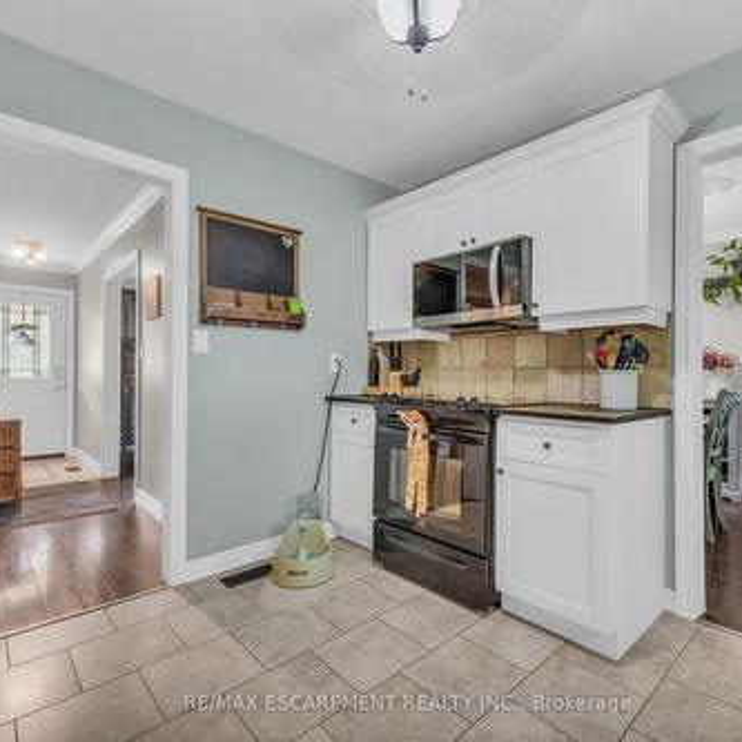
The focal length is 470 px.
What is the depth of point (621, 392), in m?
2.150
